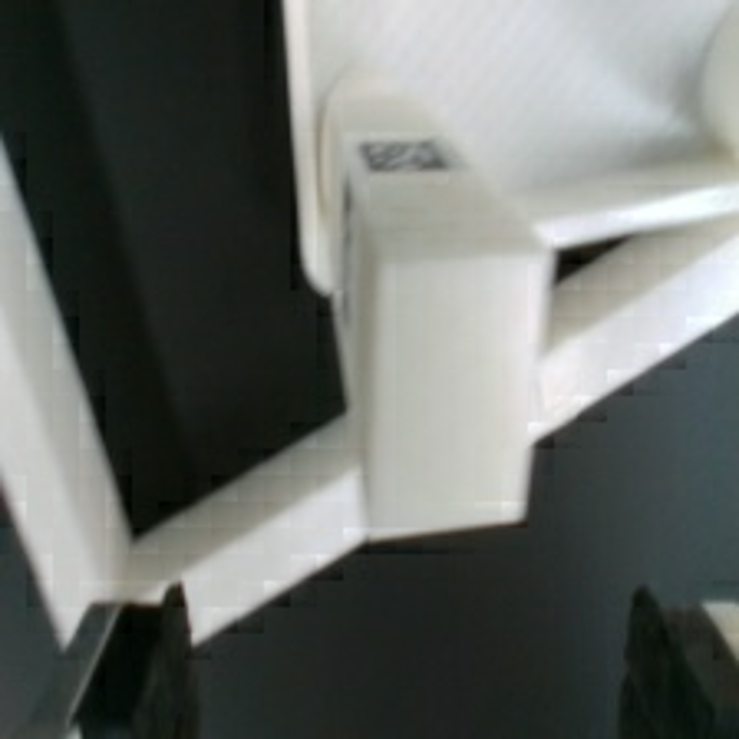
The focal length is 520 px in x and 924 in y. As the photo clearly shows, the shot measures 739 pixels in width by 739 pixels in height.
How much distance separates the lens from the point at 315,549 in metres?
0.225

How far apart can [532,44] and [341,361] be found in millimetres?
111

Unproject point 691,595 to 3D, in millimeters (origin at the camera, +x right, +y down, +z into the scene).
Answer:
(180, 74, 297)

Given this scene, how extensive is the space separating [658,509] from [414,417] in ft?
0.790

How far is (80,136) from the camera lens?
20.5 cm

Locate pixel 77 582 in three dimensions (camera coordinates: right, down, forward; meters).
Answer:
(-0.122, 0.050, 0.214)

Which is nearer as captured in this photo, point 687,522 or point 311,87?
point 311,87

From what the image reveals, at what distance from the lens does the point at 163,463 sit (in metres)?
0.241

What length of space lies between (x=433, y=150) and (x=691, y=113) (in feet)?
0.512

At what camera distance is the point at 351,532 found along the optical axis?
0.226m

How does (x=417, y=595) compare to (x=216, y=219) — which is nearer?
(x=216, y=219)

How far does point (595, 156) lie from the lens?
229 millimetres

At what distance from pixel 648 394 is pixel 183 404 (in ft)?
0.740

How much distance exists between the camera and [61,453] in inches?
8.15

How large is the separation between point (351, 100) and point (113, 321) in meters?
0.116

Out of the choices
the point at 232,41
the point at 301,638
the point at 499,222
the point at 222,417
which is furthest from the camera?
the point at 301,638

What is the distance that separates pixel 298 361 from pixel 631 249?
14.8cm

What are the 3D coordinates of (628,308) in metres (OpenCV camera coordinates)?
(0.106, -0.013, 0.218)

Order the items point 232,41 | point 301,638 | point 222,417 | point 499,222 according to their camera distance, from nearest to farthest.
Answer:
1. point 499,222
2. point 232,41
3. point 222,417
4. point 301,638

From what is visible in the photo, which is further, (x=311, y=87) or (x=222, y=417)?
(x=222, y=417)

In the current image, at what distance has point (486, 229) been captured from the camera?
0.313 ft

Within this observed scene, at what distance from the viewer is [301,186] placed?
192 millimetres

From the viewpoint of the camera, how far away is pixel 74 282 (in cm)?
21.7
